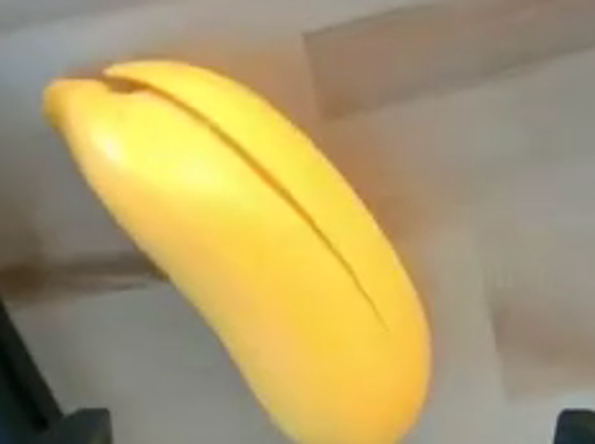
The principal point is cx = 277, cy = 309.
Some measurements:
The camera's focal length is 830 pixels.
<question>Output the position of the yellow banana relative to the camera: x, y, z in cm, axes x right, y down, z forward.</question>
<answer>(-0.4, -0.3, 14.1)</answer>
